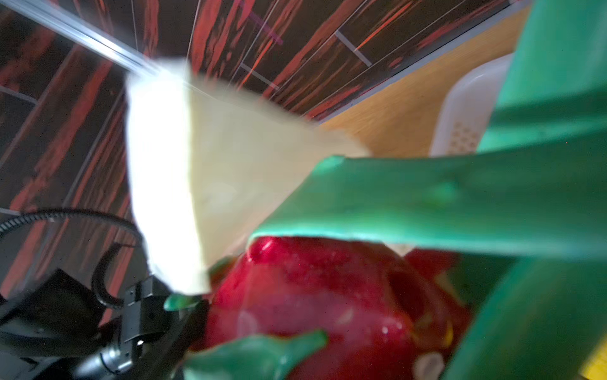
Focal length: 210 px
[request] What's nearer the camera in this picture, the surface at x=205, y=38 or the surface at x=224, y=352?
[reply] the surface at x=224, y=352
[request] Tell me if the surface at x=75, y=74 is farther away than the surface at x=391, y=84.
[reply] yes
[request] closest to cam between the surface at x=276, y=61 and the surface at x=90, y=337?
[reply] the surface at x=90, y=337
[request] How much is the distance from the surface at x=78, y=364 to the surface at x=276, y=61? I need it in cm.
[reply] 55.3 cm
